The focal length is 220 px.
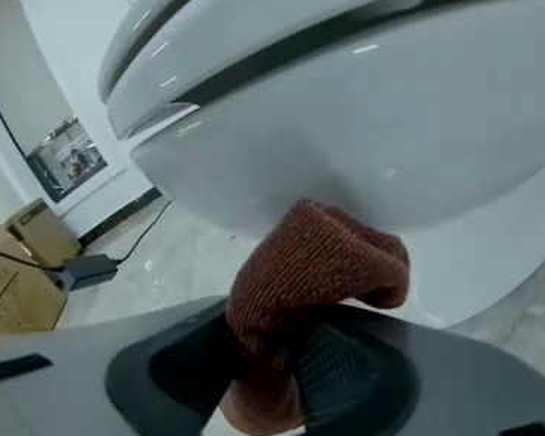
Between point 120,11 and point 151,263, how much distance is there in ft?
5.807

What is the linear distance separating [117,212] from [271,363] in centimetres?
191.4

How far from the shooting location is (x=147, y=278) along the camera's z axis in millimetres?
775

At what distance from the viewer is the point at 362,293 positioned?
8.2cm

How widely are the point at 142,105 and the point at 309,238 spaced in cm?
8.1

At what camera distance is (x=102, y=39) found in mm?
1102

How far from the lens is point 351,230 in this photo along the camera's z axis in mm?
79

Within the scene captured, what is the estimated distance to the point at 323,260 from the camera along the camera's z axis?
7.9 cm

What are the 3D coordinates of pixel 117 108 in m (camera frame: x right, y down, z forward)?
(-0.069, -0.047, 0.081)

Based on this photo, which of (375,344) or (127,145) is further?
(127,145)

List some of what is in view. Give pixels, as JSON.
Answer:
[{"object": "toilet", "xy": [393, 90]}]

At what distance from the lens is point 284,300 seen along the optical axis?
82 millimetres

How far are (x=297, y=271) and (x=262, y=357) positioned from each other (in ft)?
0.139

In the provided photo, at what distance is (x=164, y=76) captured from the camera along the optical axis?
6.1 centimetres

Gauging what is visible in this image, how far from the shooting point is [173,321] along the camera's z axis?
0.078 m

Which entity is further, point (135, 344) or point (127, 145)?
point (127, 145)

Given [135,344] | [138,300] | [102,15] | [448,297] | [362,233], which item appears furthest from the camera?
[102,15]

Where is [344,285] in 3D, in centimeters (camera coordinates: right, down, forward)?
(2.5, 2.4, 7.6)
